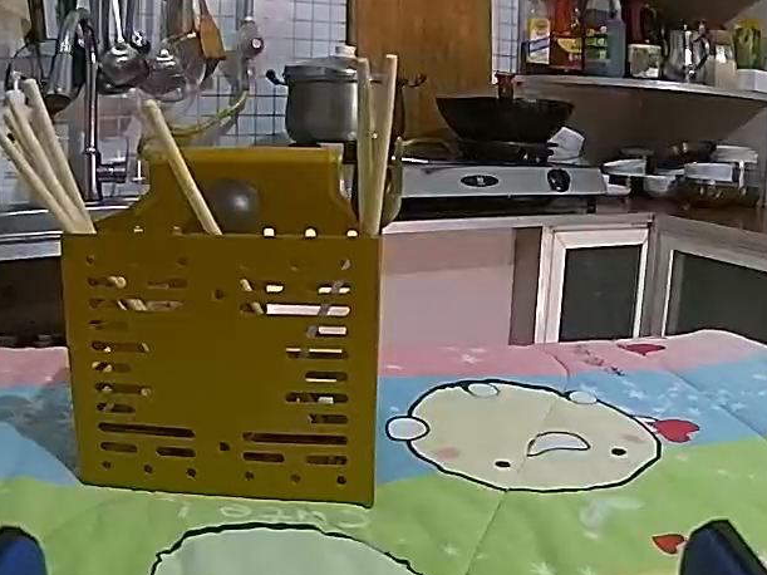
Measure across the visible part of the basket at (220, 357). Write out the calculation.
Actual span ≈ 15.2 cm
Edges: (66, 321), (377, 326)
Apparent span = √((377 − 66)² + (326 − 321)²) = 311 px
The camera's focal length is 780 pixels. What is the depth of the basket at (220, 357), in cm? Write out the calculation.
Distance from the camera = focal length × actual span / apparent span = 780 × 15.2 / 311 = 38.1 cm
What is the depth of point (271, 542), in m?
0.322
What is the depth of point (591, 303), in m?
1.658
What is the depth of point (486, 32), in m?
2.046
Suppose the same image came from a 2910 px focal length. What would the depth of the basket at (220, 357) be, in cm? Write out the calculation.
Distance from the camera = focal length × actual span / apparent span = 2910 × 15.2 / 311 = 142.2 cm
